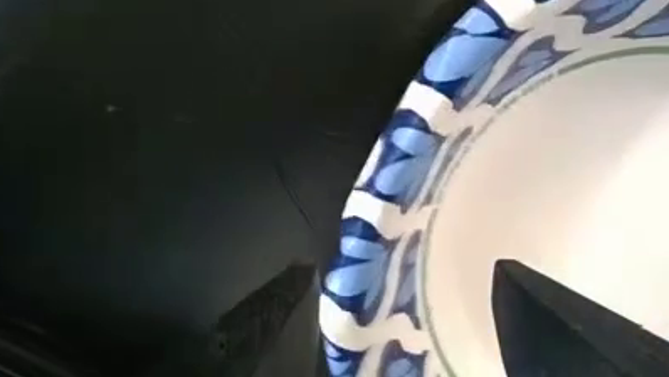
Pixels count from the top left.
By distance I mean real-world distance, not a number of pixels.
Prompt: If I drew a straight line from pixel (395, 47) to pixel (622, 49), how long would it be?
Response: 0.060 m

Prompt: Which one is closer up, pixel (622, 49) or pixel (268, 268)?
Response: pixel (622, 49)

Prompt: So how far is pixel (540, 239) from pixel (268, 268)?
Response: 0.085 m

